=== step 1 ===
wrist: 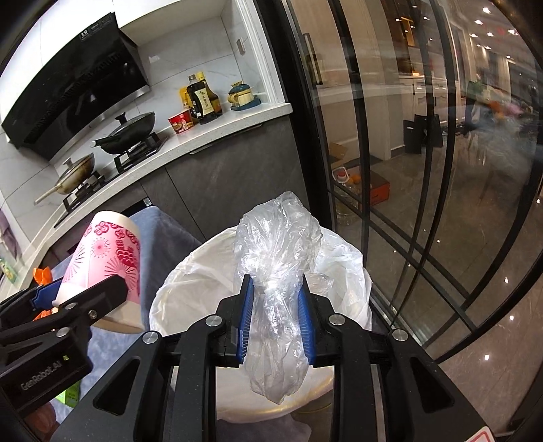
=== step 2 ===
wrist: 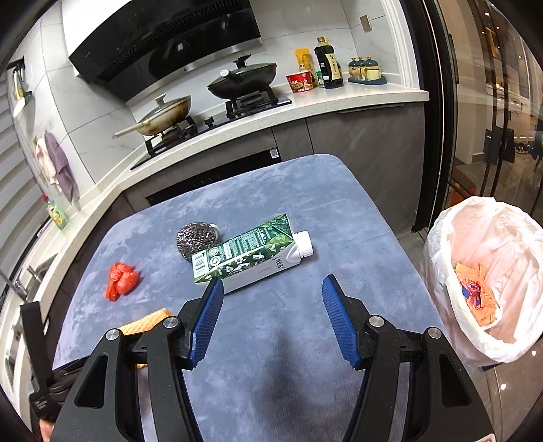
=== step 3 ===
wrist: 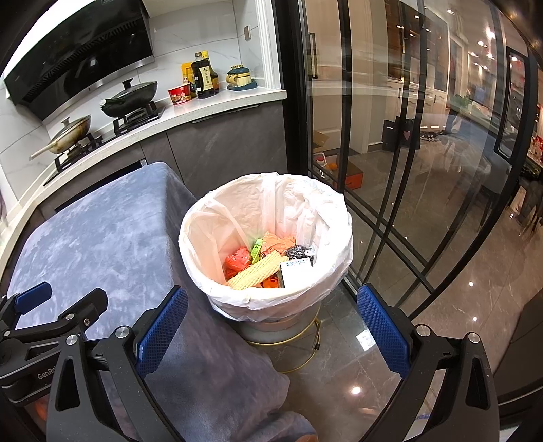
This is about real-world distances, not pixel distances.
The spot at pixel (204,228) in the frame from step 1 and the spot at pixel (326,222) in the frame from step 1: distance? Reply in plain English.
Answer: It comes to 0.56 m.
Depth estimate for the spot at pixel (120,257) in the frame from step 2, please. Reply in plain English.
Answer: It's roughly 0.37 m from the lens.
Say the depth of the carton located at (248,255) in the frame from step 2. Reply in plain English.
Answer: The camera is 0.21 m from the carton located at (248,255) in the frame from step 2.
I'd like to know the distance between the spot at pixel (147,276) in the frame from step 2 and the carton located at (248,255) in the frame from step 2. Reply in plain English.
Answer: 0.21 m or so.
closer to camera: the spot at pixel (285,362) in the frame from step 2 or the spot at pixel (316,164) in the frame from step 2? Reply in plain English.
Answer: The spot at pixel (285,362) in the frame from step 2 sits closer.
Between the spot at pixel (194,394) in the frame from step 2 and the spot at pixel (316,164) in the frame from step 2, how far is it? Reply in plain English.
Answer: Close to 0.43 m.
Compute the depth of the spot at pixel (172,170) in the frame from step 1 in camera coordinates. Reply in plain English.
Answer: 0.70 m from the camera.
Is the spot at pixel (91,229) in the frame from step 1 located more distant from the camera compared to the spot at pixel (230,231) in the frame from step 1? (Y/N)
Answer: N
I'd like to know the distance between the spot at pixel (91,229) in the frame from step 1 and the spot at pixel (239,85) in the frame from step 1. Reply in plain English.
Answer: About 0.99 m apart.
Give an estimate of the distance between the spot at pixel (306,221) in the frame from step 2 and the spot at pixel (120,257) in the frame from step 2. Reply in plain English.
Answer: My estimate is 0.40 m.
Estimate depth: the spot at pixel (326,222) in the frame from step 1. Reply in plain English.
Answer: 0.97 m, roughly.
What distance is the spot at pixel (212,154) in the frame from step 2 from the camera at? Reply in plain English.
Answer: That's 0.69 m.
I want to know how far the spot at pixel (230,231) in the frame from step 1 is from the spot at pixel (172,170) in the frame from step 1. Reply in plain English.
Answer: That's roughly 0.55 m.
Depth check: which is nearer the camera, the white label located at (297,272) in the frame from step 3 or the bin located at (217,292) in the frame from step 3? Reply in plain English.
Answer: The nearer one is the bin.
